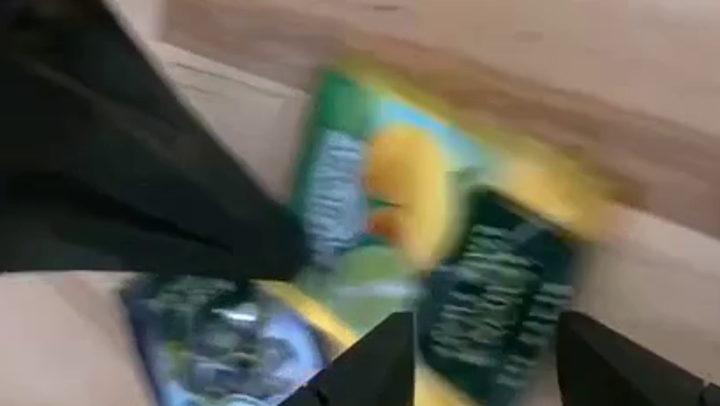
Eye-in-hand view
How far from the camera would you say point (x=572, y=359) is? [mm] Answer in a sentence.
Relative to the camera, point (x=572, y=359) sits at a depth of 89 mm.
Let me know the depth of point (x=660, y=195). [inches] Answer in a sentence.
From where the picture was taken, point (x=660, y=195) is about 3.4 in away.
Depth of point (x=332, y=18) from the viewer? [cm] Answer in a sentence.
The distance between the lens and point (x=332, y=18) is 13.0 cm.
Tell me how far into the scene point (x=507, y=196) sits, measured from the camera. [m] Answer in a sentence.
The depth of point (x=507, y=196) is 0.104 m.
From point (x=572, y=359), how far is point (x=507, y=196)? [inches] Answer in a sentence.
The distance separating point (x=572, y=359) and point (x=507, y=196) is roughly 1.2 in.
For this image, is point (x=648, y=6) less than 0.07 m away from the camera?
no
